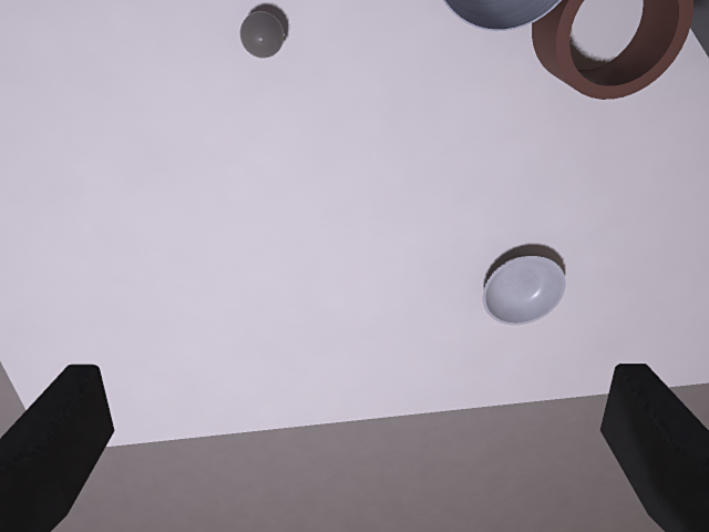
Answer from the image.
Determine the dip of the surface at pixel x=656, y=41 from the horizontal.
90 degrees.
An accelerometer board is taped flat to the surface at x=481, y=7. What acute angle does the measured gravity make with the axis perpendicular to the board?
75 degrees.
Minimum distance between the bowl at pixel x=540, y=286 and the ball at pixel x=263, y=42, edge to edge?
27 cm.
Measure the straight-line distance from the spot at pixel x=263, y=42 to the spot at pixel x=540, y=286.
34 cm.
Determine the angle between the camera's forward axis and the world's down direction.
33 degrees.
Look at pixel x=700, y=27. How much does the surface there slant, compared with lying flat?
90 degrees.
